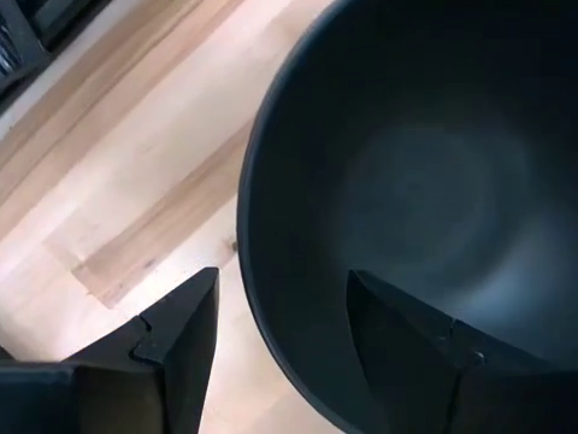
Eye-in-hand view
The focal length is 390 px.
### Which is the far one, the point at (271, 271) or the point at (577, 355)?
My answer is the point at (577, 355).

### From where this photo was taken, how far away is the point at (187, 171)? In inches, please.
Roughly 6.7 in.

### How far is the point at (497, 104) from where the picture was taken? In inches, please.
6.4 in, roughly.

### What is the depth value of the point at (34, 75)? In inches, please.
Its depth is about 6.1 in.

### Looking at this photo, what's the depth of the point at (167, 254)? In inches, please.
Its depth is about 6.8 in.

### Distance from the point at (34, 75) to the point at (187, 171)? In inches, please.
Around 3.0 in.

